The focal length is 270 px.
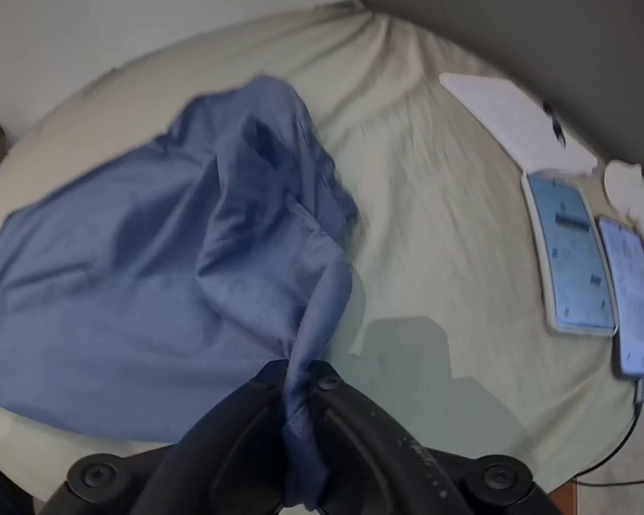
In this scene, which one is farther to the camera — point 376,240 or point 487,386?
point 376,240

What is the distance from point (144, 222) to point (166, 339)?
112 mm

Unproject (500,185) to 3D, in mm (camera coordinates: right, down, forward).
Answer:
(170, -66, 220)

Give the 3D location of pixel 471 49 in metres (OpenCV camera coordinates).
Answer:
(0.322, -0.429, 0.409)

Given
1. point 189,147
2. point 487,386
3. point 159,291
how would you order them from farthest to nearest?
point 189,147
point 159,291
point 487,386

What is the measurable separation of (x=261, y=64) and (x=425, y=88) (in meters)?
0.338

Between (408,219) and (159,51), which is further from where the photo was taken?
(159,51)

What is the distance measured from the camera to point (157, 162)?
270mm

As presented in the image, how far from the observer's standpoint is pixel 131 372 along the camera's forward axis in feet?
0.466

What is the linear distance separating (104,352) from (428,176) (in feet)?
0.991

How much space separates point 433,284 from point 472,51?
55.6cm

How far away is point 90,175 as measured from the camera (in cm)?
28.4

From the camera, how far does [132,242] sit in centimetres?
19.9

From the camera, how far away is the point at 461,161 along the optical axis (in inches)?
9.37

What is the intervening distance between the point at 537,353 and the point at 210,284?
0.227m

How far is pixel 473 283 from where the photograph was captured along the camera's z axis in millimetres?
177

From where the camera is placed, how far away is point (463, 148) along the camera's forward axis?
249 mm

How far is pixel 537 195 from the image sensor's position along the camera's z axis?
204 millimetres

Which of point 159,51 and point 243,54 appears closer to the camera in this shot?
point 243,54

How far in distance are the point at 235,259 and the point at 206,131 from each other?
0.201 meters

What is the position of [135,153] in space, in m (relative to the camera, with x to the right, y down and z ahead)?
(-0.245, -0.137, 0.289)

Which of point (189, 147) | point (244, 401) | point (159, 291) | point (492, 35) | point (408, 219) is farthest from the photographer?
point (492, 35)

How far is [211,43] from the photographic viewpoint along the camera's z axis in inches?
27.47
